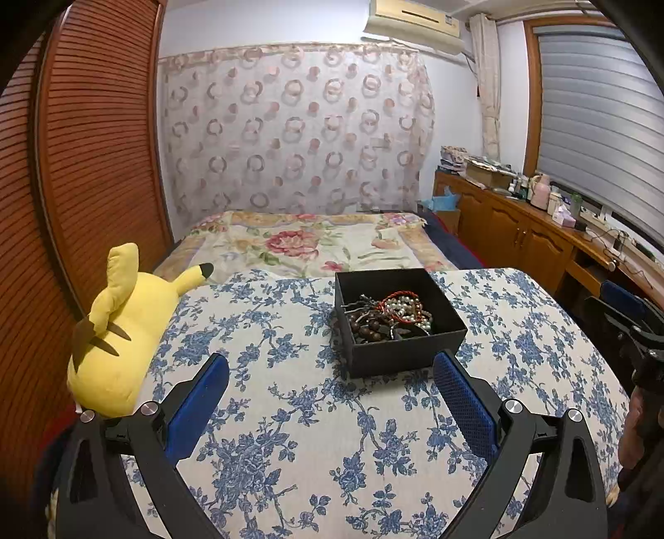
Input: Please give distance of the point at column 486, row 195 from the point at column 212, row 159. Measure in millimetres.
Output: 2146 millimetres
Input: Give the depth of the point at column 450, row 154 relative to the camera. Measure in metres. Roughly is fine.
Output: 1.95 metres
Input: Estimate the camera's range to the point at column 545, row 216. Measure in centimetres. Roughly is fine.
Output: 113 centimetres
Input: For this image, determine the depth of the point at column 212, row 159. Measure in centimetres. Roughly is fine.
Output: 177 centimetres
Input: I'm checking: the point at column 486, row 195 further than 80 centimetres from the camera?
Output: yep
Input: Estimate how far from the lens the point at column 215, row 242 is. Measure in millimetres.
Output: 1111 millimetres
